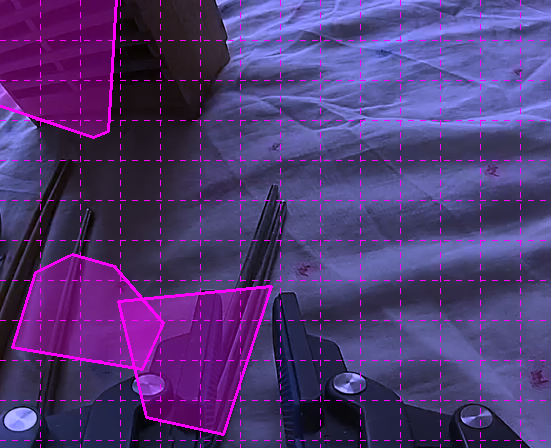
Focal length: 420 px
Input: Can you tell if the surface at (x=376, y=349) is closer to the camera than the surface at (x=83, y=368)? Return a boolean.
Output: true
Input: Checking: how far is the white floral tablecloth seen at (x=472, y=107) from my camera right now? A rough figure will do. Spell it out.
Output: seventeen centimetres
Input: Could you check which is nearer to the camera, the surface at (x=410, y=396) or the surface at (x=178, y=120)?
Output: the surface at (x=410, y=396)
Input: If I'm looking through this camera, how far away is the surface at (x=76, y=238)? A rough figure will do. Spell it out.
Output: nineteen centimetres
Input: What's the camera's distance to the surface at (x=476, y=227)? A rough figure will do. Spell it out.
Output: fourteen centimetres
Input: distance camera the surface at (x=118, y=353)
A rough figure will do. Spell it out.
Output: fifteen centimetres
